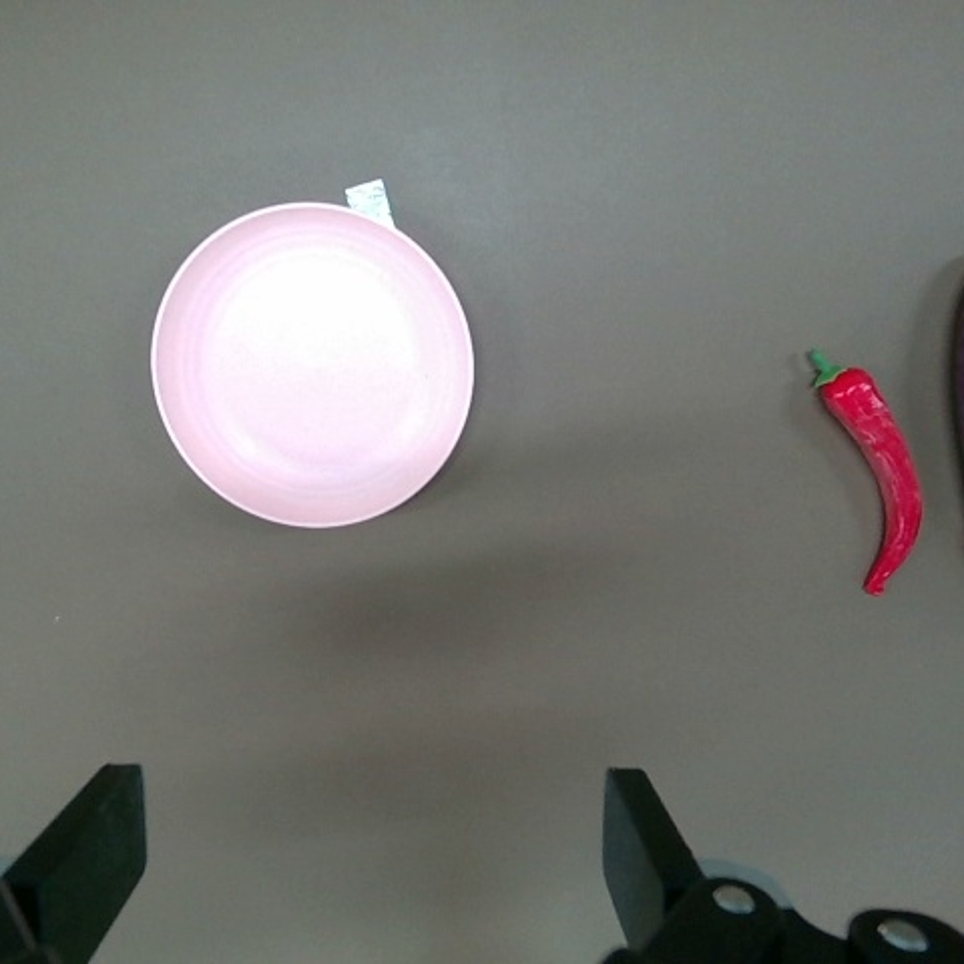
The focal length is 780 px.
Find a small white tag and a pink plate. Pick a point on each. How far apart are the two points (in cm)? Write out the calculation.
Small white tag: at (368, 199), depth ≈ 47.9 cm
Pink plate: at (314, 350), depth ≈ 49.3 cm
Gap across the image ≈ 9.7 cm
Depth gap = 49.3 − 47.9 = 1.4 cm
Total distance = √(gap across the image² + depth gap²) = √(9.7² + 1.4²) = 9.8 cm
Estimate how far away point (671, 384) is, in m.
0.505
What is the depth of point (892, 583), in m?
0.536
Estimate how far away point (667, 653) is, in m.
0.547
